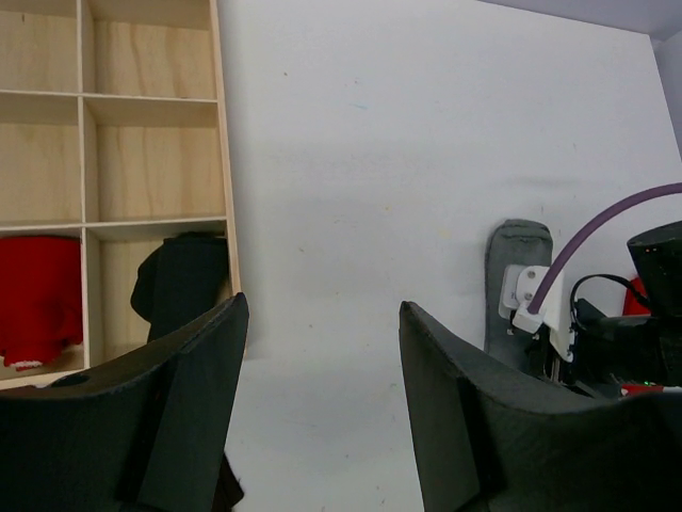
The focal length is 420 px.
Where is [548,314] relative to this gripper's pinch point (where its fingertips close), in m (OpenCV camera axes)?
(0.172, 0.026, 0.181)

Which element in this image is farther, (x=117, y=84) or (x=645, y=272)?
(x=117, y=84)

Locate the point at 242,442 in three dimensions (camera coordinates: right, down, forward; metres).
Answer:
(-0.085, 0.161, 0.365)

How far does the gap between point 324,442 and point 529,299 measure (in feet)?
0.730

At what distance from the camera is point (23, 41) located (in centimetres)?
36.9

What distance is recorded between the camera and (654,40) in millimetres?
675

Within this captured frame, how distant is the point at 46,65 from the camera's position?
14.58 inches

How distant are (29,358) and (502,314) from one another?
36.4 cm

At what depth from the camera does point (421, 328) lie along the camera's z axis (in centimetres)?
11.6

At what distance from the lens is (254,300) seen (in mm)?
392

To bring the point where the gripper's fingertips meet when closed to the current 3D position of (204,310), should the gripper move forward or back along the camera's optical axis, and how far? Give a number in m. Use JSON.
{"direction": "forward", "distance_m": 0.188}

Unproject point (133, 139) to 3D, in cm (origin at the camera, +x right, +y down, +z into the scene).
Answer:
(-19.0, -11.0, 38.3)

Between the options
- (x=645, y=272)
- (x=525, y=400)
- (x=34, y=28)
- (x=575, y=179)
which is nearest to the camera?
(x=525, y=400)

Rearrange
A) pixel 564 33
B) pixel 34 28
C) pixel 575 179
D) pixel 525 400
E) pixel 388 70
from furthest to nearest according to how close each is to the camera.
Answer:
pixel 564 33 > pixel 575 179 > pixel 388 70 > pixel 34 28 > pixel 525 400

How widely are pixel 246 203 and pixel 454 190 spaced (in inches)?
9.42

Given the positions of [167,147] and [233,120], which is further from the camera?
[233,120]

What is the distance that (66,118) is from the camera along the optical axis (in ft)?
1.171

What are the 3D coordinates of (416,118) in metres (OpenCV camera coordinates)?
(0.090, -0.164, 0.488)

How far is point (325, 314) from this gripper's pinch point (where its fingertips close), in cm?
26.4

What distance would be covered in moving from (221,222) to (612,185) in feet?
1.733

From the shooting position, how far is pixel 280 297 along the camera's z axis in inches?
15.76

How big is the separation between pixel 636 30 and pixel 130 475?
2.842ft

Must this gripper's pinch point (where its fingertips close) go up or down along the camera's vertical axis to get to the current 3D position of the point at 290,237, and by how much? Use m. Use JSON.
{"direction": "up", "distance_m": 0.039}

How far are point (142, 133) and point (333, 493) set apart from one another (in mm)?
376

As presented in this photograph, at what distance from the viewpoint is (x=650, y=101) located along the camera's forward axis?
0.631 m

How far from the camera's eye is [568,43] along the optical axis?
1.960 feet

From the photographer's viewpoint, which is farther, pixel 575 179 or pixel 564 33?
pixel 564 33
